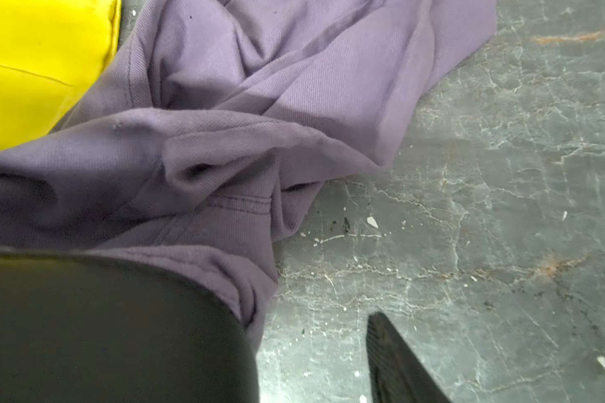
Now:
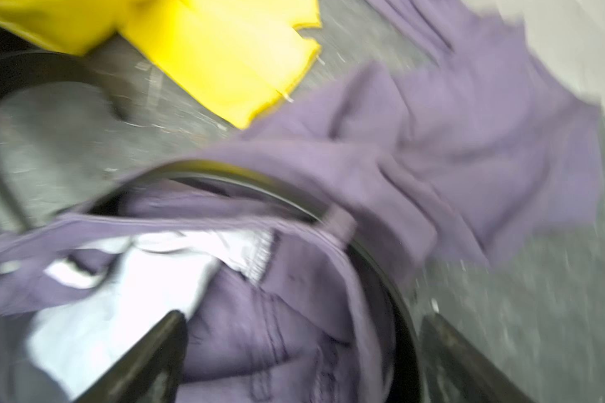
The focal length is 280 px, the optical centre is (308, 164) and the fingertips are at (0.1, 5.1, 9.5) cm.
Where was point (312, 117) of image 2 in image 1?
[114, 99]
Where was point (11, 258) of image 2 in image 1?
out of view
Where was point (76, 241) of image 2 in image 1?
out of view
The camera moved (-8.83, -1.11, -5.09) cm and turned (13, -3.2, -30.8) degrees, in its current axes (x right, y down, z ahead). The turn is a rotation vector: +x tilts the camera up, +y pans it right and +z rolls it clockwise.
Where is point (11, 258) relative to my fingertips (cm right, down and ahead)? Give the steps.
Same point in image 1: out of view, so can't triangulate
Depth by eye ~ 16.0 cm
Right of the camera ~ -17.0 cm
Down from the camera ~ 5.0 cm
From the fingertips = (right, down, depth) - fingertips = (-17.0, 5.0, 16.0) - (0.1, 5.1, 9.5) = (-17.1, -0.1, 6.5) cm
Between the fingers? no
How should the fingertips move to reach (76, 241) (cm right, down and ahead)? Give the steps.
Same point in image 1: out of view, so can't triangulate
Depth by eye ~ 16.6 cm
Right of the camera ~ -13.7 cm
Down from the camera ~ 4.3 cm
From the fingertips = (right, down, depth) - fingertips = (-13.7, 4.3, 16.6) - (0.1, 5.1, 9.5) = (-13.8, -0.8, 7.1) cm
Between the fingers? no
